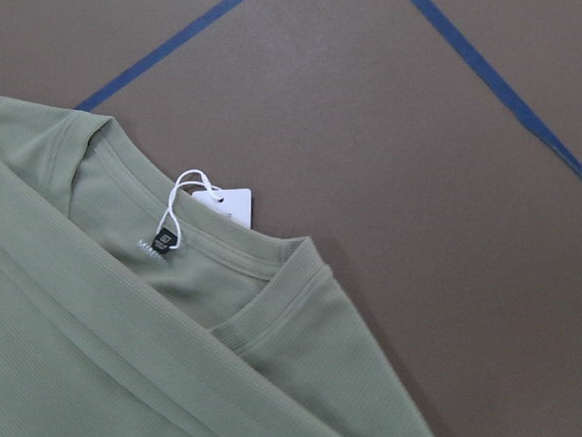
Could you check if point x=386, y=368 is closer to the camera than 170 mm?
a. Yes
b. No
b

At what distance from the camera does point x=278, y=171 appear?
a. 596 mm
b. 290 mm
b

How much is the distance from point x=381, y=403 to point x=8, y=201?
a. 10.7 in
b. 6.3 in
a

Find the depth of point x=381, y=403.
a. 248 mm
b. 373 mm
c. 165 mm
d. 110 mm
a

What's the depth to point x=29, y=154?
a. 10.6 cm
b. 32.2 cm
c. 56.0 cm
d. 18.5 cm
b

